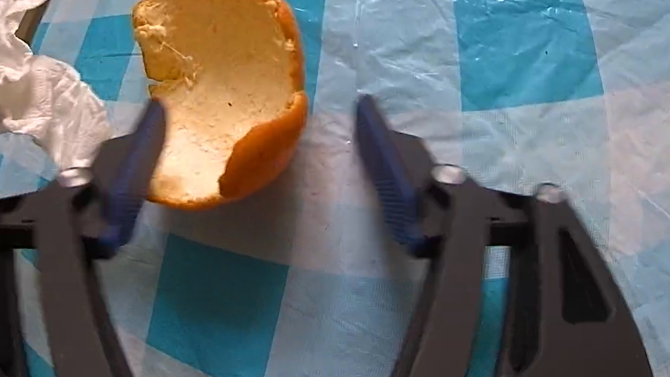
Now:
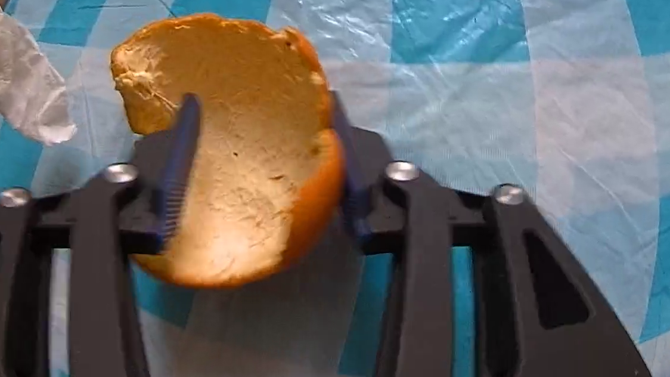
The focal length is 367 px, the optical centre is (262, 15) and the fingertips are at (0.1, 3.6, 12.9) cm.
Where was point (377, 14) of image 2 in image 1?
[442, 54]
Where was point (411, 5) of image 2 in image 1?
[478, 40]
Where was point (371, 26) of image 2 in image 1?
[437, 69]
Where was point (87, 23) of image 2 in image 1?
[117, 74]
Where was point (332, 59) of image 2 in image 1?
[401, 112]
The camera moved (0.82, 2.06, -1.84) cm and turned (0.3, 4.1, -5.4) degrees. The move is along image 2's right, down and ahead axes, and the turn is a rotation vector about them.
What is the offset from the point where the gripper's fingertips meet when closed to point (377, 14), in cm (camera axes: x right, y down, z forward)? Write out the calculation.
Match in image 1: (442, 54)
Lens distortion: too large to triangulate
Estimated depth ≈ 14.1 cm
Right of the camera ≈ 4.6 cm
Down from the camera ≈ 0.0 cm
From the fingertips = (right, down, depth) - fingertips = (4.6, 0.0, 14.1) - (0.1, 3.6, 12.9) = (4.5, -3.6, 1.2) cm
Between the fingers? no
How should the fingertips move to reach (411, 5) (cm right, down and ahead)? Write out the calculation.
Match in image 1: (478, 40)
Lens distortion: too large to triangulate
Estimated depth ≈ 13.7 cm
Right of the camera ≈ 5.9 cm
Down from the camera ≈ -0.4 cm
From the fingertips = (right, down, depth) - fingertips = (5.9, -0.4, 13.7) - (0.1, 3.6, 12.9) = (5.8, -4.0, 0.8) cm
Between the fingers? no
